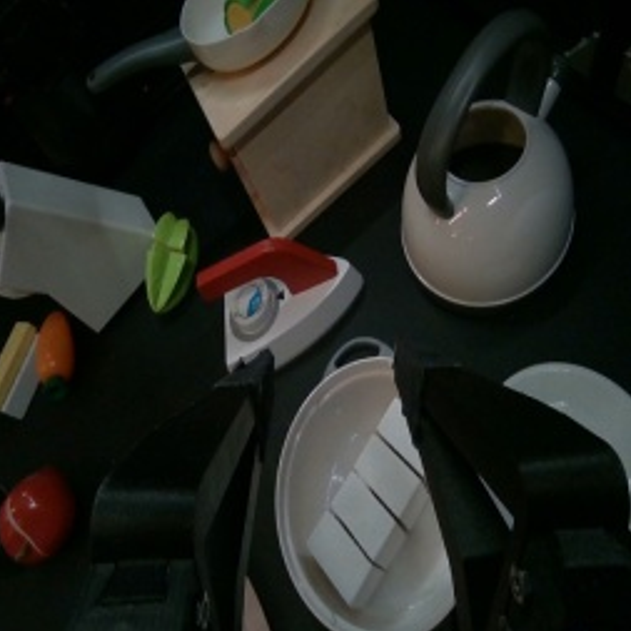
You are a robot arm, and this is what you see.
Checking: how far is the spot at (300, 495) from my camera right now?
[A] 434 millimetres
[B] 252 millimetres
B

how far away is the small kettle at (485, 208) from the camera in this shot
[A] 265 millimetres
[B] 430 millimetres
A

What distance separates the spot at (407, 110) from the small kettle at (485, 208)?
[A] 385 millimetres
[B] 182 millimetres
B

